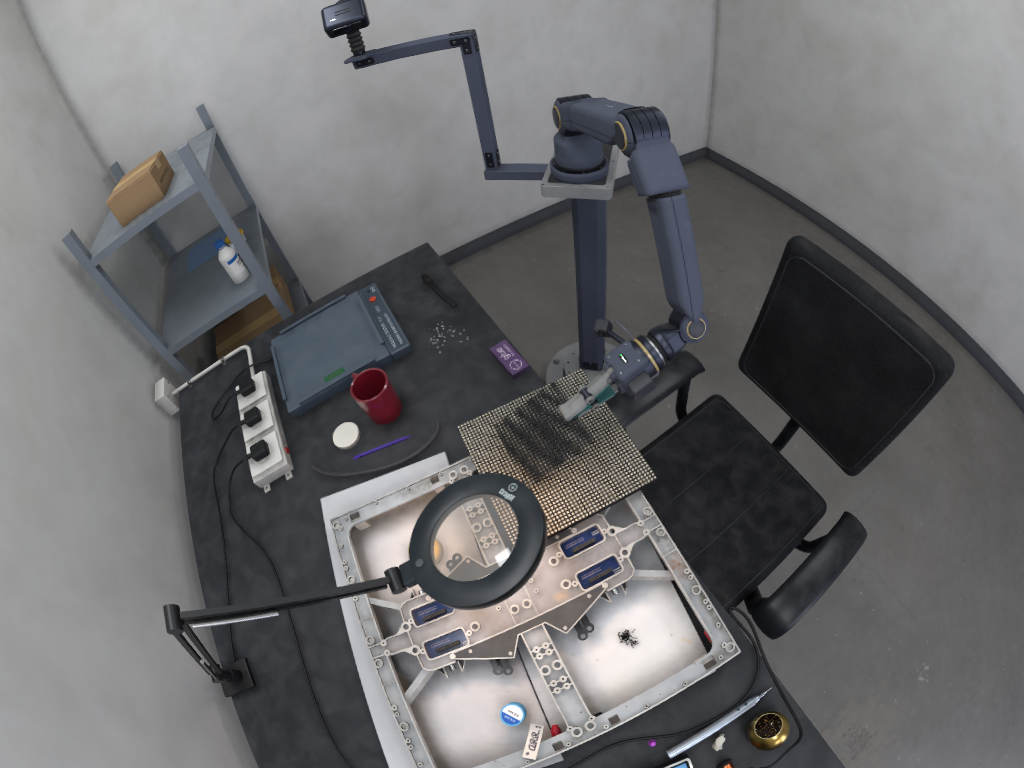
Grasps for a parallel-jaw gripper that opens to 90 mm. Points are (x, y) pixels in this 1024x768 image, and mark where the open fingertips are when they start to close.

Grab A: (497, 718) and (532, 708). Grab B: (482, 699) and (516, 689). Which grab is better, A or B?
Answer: A

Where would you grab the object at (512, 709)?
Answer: [[502, 700], [526, 725]]

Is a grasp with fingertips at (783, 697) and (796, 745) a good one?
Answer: No

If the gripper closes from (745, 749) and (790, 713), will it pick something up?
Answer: Yes

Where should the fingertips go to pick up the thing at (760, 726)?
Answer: [[755, 754], [777, 705]]

